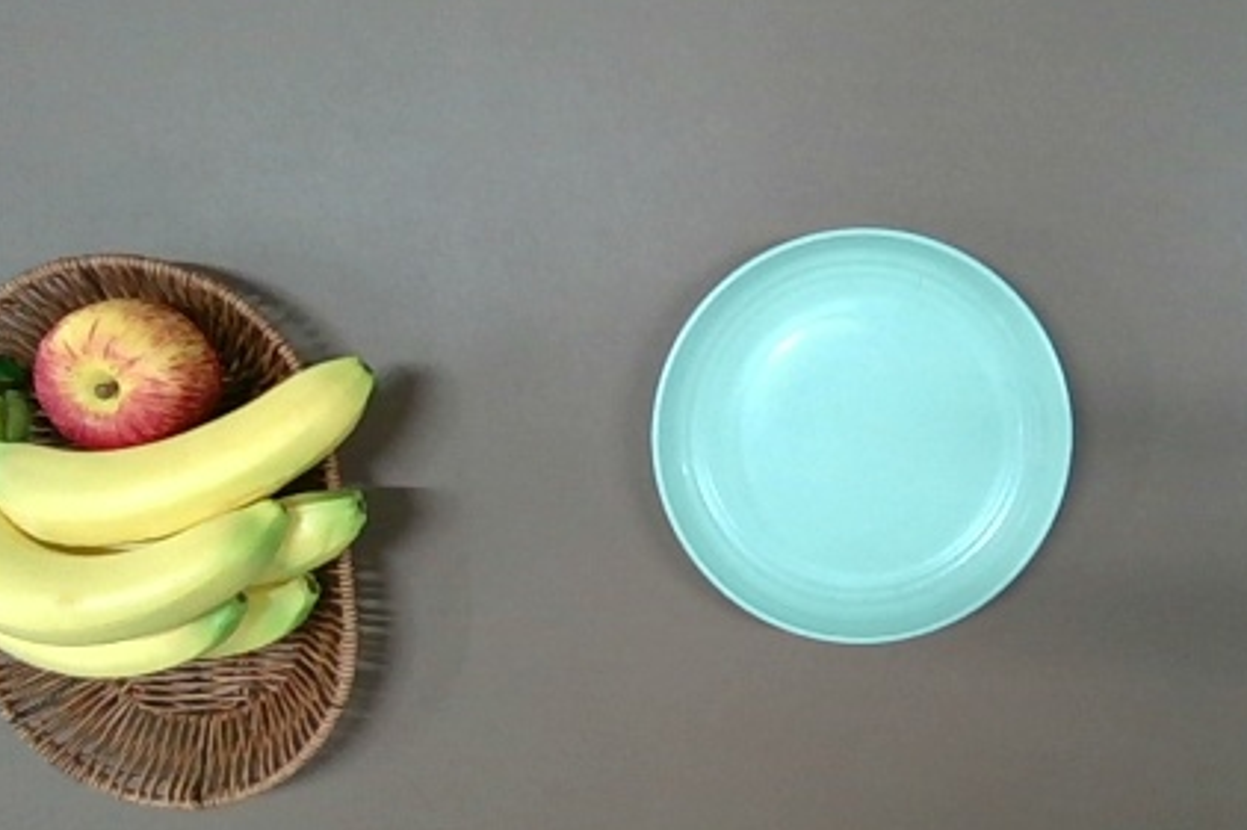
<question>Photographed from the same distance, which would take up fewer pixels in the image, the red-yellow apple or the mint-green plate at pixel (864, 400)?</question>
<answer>The red-yellow apple</answer>
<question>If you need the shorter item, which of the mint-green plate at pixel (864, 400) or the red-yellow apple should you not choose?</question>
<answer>The mint-green plate</answer>
